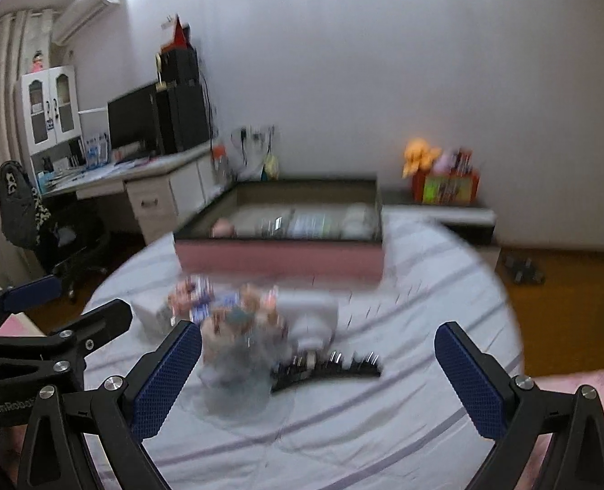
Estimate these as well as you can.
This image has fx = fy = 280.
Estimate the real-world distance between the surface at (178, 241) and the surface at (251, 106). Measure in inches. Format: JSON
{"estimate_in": 49.7}

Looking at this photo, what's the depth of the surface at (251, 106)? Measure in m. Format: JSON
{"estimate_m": 1.358}

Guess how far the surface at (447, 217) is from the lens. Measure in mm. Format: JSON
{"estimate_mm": 1068}

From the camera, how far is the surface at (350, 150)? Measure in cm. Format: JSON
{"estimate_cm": 136.9}

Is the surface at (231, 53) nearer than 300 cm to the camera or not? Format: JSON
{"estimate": true}

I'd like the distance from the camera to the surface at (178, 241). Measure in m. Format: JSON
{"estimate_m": 0.344}

